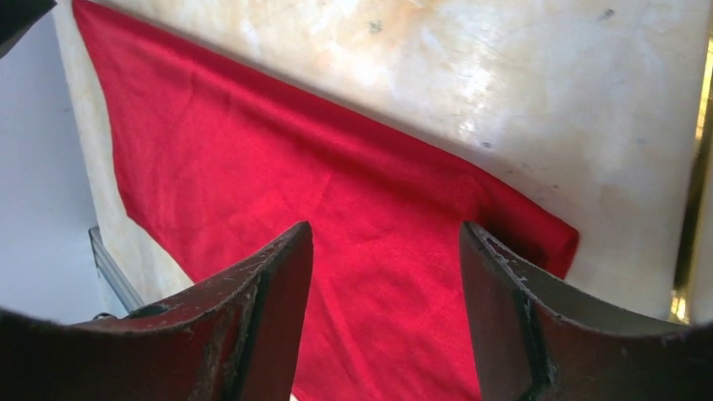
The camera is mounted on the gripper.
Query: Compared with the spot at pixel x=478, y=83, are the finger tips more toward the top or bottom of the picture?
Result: bottom
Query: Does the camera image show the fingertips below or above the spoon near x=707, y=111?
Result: below
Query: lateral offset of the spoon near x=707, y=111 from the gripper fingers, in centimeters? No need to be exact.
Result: right 8
